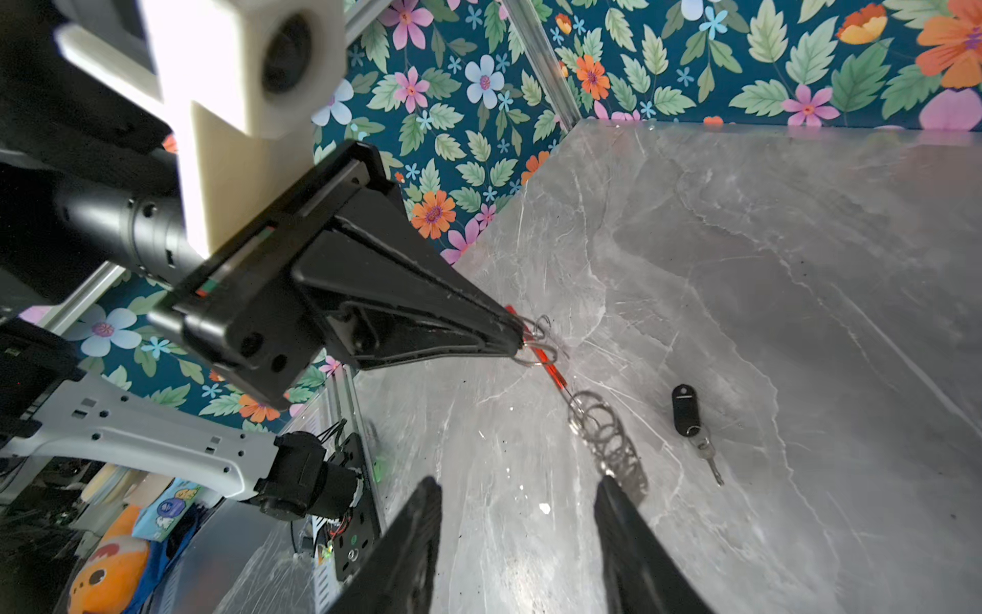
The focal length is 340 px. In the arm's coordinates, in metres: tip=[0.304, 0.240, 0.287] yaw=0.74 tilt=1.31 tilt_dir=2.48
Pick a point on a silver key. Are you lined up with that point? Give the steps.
Silver key: at (700, 442)
Where the gripper would land, going straight down: (702, 599)
Gap right in the picture ~ 0.039 m
Gap up in the picture ~ 0.102 m
Picture right, in the arm's axes = (cos(yaw), sin(yaw)) = (cos(0.74), sin(0.74)) = (0.738, 0.674)
Picture up, in the arm's axes = (-sin(yaw), cos(yaw)) = (-0.674, 0.738)
Move = gap right * picture right + gap up * picture up = 0.039 * (0.738, 0.674) + 0.102 * (-0.674, 0.738) = (-0.040, 0.102) m
New position = tip + move = (0.304, 0.240) + (-0.040, 0.102) = (0.264, 0.342) m
Distance to move = sqrt((-0.040)**2 + 0.102**2) = 0.110 m
Lined up (within 0.02 m)? 0.110 >= 0.02, so no
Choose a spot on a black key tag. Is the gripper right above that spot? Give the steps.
Black key tag: at (683, 395)
Where the gripper would land, going straight down: (702, 599)
Gap right in the picture ~ 0.039 m (as if seen from straight overhead; perspective puts the point's pixel left of the landing spot)
Gap up in the picture ~ 0.145 m
Picture right, in the arm's axes = (cos(yaw), sin(yaw)) = (cos(0.74), sin(0.74)) = (0.738, 0.674)
Picture up, in the arm's axes = (-sin(yaw), cos(yaw)) = (-0.674, 0.738)
Move = gap right * picture right + gap up * picture up = 0.039 * (0.738, 0.674) + 0.145 * (-0.674, 0.738) = (-0.069, 0.133) m
New position = tip + move = (0.304, 0.240) + (-0.069, 0.133) = (0.235, 0.373) m
Distance to move = sqrt((-0.069)**2 + 0.133**2) = 0.150 m
Lined up (within 0.02 m)? 0.150 >= 0.02, so no
